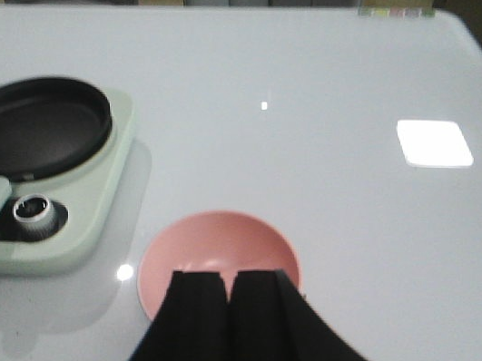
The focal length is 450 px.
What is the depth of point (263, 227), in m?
0.404
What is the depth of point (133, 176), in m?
0.527
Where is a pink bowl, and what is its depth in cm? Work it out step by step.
Position in the image: (226, 243)
Edge pixels: (139, 273), (287, 241)
Span in pixels = √((287 − 139)² + (273 − 241)²) = 151 px
Physical span ≈ 13.0 cm
Depth = focal length × physical span / span in pixels = 450 × 13.0 / 151 = 38.7 cm
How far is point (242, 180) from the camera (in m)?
0.521
